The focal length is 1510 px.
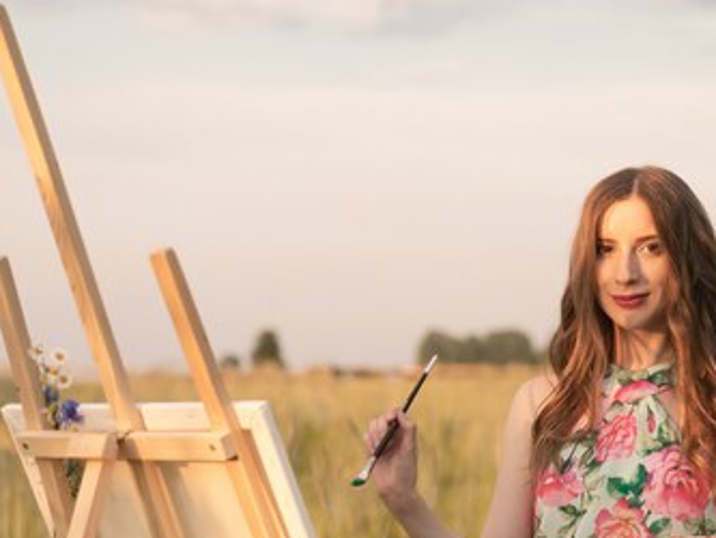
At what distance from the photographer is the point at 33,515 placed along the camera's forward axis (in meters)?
6.23

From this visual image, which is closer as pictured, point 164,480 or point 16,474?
point 164,480

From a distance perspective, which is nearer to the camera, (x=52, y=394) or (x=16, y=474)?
(x=52, y=394)

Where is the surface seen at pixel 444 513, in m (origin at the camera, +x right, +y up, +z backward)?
(0.35, -0.99, -6.07)

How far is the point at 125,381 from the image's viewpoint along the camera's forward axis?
2.59m

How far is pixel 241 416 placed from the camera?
239 cm

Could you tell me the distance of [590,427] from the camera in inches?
98.2

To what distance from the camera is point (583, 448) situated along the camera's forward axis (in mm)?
2503

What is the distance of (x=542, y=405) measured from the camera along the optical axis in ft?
8.33

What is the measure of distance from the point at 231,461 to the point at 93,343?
0.37 m

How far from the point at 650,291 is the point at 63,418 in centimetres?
105

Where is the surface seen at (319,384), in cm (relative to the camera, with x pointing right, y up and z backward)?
(-14, -43, -559)

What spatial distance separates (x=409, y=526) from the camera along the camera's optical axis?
2.30 m

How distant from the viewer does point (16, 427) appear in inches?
108

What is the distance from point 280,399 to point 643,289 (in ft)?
11.6

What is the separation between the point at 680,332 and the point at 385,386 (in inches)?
364

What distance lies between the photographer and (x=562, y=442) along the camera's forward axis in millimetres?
2508

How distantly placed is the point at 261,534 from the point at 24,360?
615 millimetres

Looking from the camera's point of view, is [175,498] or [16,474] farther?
[16,474]

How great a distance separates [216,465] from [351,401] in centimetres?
396

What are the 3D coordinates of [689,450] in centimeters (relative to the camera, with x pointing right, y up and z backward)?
(54, -30, -242)
